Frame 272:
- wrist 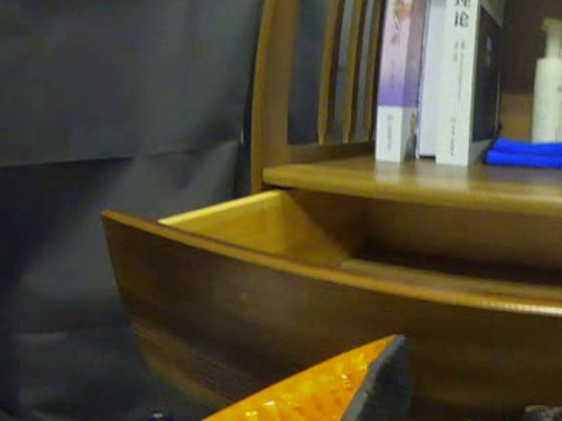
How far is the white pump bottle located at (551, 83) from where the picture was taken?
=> 448 mm
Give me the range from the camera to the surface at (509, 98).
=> 569 mm
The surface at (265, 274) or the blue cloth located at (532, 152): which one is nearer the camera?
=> the surface at (265, 274)
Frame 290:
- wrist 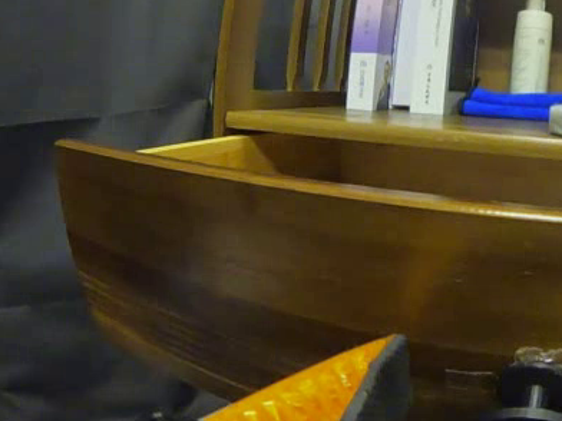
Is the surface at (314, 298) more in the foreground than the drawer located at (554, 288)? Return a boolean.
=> false
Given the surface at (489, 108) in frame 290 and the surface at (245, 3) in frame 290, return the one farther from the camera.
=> the surface at (489, 108) in frame 290
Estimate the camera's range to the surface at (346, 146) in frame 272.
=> 516 mm
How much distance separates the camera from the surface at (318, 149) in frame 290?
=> 414 mm
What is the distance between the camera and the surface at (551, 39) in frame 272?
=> 449 mm
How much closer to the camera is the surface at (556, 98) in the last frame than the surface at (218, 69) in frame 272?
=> 563 mm
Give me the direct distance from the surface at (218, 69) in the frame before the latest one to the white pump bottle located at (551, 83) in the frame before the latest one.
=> 692 mm
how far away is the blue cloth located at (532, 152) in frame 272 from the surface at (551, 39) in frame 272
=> 175 mm
